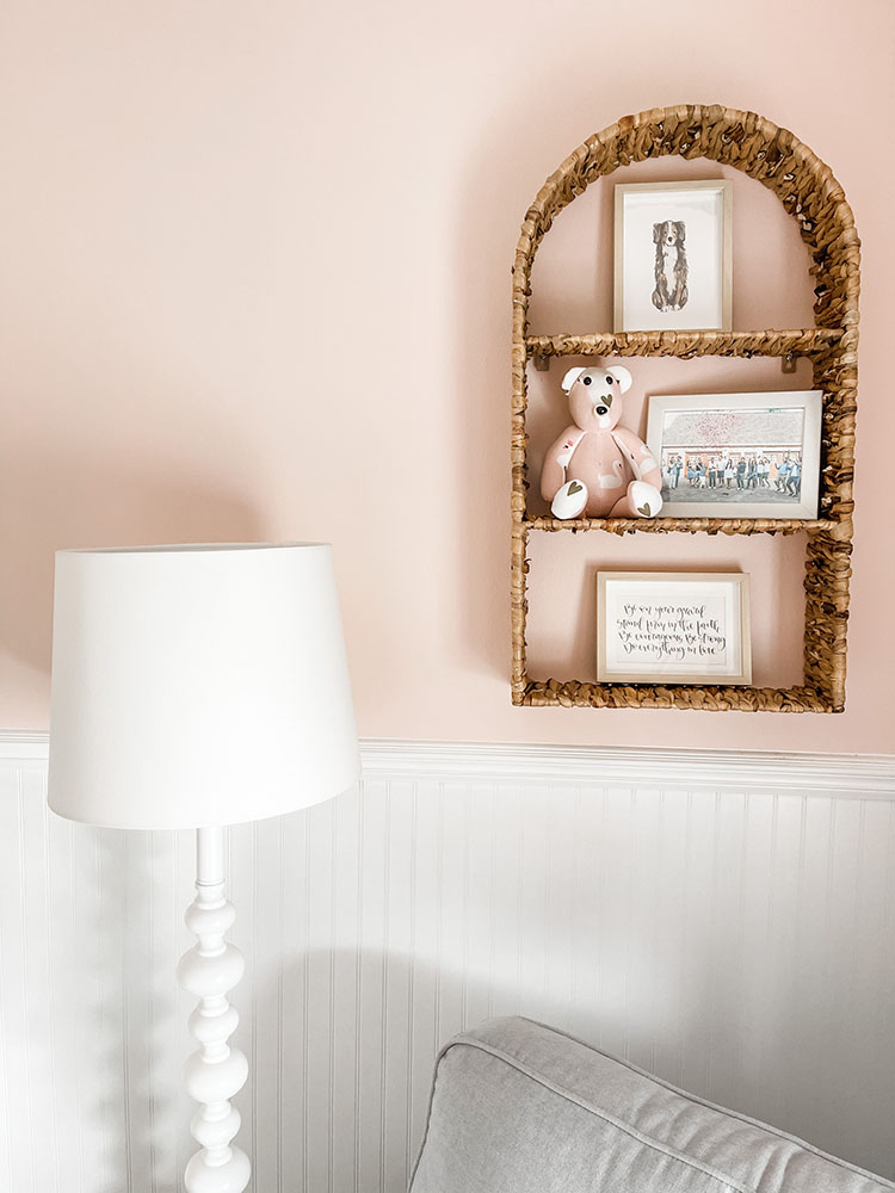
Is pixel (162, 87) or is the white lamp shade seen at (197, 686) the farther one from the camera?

pixel (162, 87)

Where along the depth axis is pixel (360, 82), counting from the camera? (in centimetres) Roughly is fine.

approx. 170 centimetres

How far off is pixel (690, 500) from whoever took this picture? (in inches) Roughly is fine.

approx. 66 inches

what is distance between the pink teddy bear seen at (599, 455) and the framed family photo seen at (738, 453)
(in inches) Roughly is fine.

approx. 7 inches

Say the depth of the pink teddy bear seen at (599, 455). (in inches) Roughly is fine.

approx. 65 inches

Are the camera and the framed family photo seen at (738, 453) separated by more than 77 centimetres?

yes

